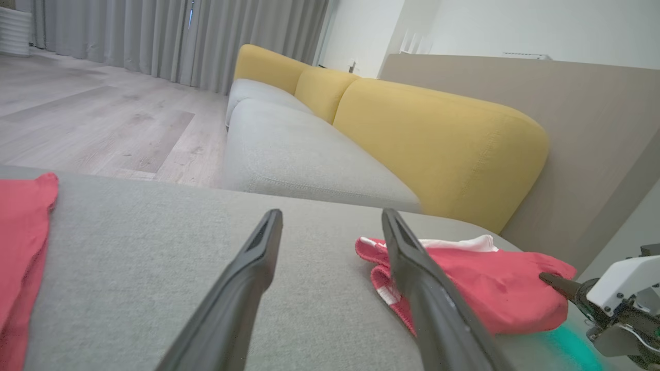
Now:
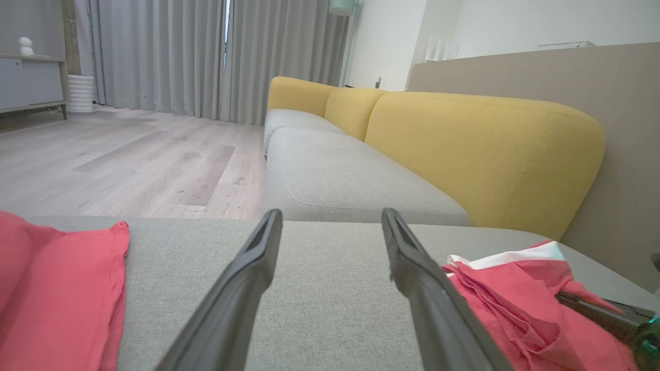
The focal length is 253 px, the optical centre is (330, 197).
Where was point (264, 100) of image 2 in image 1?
[231, 68]
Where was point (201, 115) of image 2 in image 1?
[158, 75]
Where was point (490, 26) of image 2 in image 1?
[463, 27]
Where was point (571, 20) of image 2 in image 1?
[536, 33]
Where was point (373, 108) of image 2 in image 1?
[344, 92]
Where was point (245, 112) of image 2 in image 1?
[209, 78]
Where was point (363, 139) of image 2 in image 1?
[331, 121]
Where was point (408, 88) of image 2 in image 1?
[380, 77]
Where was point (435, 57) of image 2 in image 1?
[409, 50]
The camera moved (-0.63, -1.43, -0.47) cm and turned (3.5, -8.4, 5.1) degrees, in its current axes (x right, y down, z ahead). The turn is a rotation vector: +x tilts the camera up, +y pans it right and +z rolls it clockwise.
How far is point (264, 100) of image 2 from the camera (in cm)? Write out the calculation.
Same point in image 1: (231, 68)
Lens distortion: small
Corrected for the turn = (231, 68) rotated by (-3.5, 8.4, -5.1) degrees = (264, 99)
Shift in y = 99 - 100 = -1 px, too small to triangulate
Estimated depth: about 335.5 cm
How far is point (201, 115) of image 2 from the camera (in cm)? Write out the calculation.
Same point in image 1: (158, 75)
Lens distortion: small
Corrected for the turn = (158, 75) rotated by (-3.5, 8.4, -5.1) degrees = (203, 115)
Shift in x = 203 - 201 = 2 px, too small to triangulate
Estimated depth: about 324.3 cm
